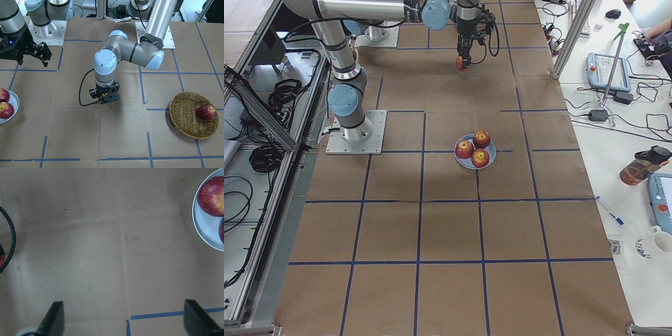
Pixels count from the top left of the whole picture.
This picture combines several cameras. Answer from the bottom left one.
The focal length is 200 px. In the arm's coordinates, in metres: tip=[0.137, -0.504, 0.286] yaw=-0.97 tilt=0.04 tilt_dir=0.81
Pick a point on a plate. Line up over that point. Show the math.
Plate: pixel (203, 230)
Going straight down, the gripper lands at: (115, 252)
Offset right in the image: about 0.194 m
Offset up in the image: about 0.046 m
Image right, in the arm's axes = (cos(yaw), sin(yaw)) = (cos(-0.97), sin(-0.97)) = (0.565, -0.825)
Image up, in the arm's axes = (-sin(yaw), cos(yaw)) = (0.825, 0.565)
Move = offset right * image right + offset up * image up = 0.194 * (0.565, -0.825) + 0.046 * (0.825, 0.565) = (0.148, -0.134) m
Goal = tip + move = (0.137, -0.504) + (0.148, -0.134) = (0.285, -0.638) m
Length of the move = sqrt(0.148^2 + (-0.134)^2) = 0.200 m
Lined up before moving (within 0.02 m)? 0.200 >= 0.02, so no
